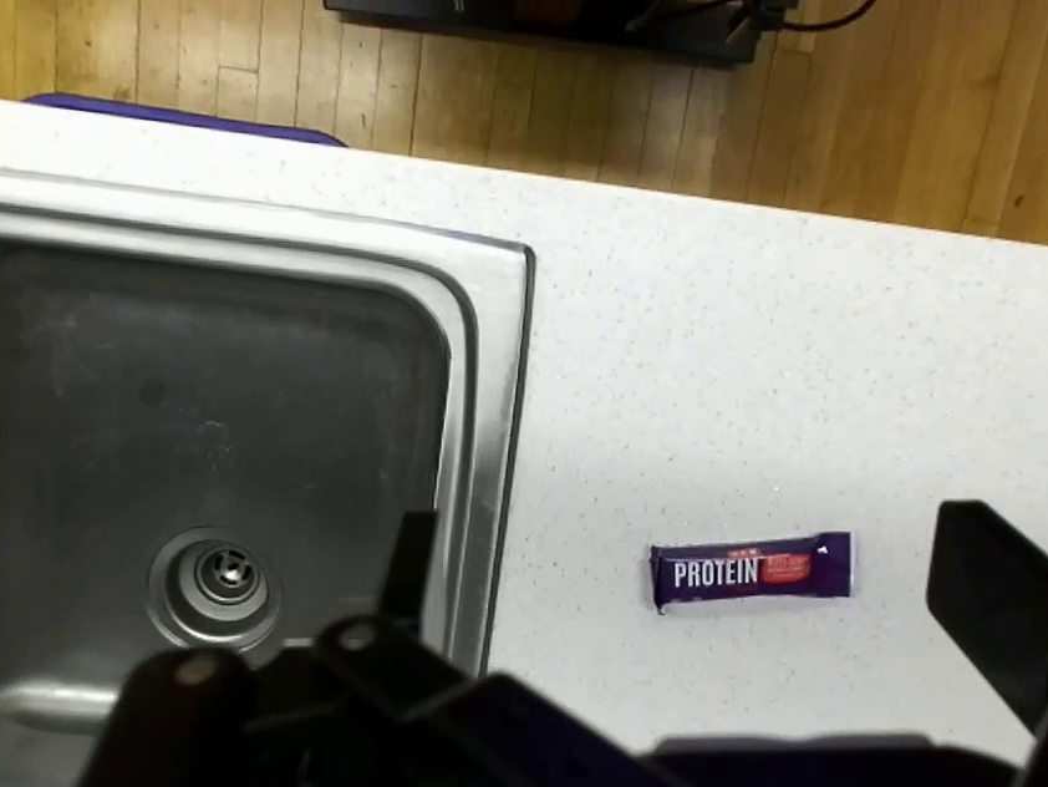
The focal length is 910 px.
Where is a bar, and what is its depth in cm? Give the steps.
Position in the image: (753, 572)
Opposite edges: (650, 579), (852, 563)
Apparent span = sqrt((852 - 650)**2 + (579 - 563)**2) = 203 px
Physical span ~ 14.1 cm
Depth = focal length * physical span / apparent span = 910 * 14.1 / 203 = 63.2 cm
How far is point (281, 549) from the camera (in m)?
0.763
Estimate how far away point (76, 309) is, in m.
0.706
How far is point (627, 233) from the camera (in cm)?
57.8
